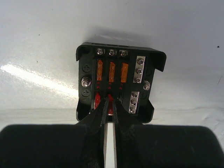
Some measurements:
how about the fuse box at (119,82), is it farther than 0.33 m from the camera nope
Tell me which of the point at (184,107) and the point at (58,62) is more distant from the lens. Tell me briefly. My answer is the point at (184,107).
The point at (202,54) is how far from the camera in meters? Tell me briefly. About 0.172 m from the camera.
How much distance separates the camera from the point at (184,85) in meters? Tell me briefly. Around 0.188 m.
